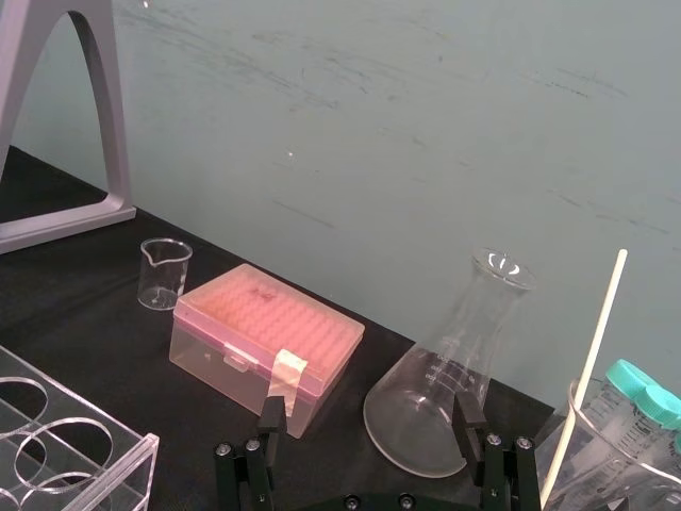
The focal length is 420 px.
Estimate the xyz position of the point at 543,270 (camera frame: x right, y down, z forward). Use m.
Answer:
(0.289, 0.013, 0.608)

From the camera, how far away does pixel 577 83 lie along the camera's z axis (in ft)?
1.714

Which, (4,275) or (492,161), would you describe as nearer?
(4,275)

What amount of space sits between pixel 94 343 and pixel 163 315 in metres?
0.057

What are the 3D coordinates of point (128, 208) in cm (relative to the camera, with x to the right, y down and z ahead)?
(-23.5, -5.9, 45.2)

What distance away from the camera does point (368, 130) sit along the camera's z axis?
24.87 inches

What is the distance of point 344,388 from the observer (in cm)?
33.8

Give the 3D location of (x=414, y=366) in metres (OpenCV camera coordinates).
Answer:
(0.047, 0.070, 0.281)

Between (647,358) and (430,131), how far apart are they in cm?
45.0

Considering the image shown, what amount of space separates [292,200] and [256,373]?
47.9 cm

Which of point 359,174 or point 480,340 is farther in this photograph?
point 359,174

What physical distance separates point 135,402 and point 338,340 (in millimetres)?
139

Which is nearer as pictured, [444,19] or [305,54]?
[444,19]

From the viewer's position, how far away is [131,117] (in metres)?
0.767

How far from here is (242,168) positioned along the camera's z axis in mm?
726

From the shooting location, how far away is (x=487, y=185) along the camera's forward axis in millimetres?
598

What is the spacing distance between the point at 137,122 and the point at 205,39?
0.210m

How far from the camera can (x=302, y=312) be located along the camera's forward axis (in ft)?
1.055

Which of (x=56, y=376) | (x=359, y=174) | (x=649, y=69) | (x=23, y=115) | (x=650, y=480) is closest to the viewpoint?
(x=650, y=480)

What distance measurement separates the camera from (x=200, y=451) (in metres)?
0.250

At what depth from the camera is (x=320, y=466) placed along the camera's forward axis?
0.269 metres

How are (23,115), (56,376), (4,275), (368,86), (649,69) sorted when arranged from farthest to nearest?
1. (23,115)
2. (368,86)
3. (649,69)
4. (4,275)
5. (56,376)

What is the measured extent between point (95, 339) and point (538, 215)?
55.0cm
